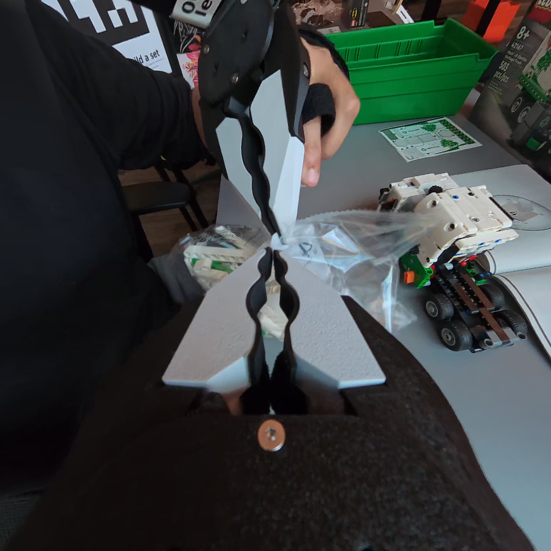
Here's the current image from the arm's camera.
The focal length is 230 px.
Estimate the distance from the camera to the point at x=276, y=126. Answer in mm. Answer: 143 mm from the camera.
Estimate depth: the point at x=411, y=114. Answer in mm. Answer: The camera is 482 mm from the point at x=411, y=114.
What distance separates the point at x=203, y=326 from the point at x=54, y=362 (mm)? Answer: approx 280 mm
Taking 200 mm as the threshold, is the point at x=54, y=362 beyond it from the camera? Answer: Yes
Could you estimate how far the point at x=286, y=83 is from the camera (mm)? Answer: Around 136 mm.
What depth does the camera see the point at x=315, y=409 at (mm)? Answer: I'd say 59 mm.
